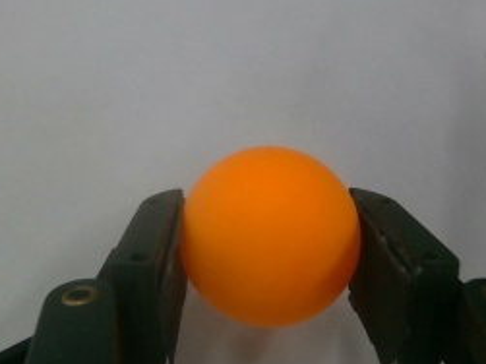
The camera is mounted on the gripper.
Q1. How far is the orange ball @ (270, 235) from me, looking through this camera?
A1. 7.0 centimeters

Q2. Give the 3D distance separating point (326, 145) and the orange ball @ (270, 235).
A2. 10.1 centimeters

Q3. From where this photo was taken, how far away is point (428, 178)?
A3. 16.3 centimeters

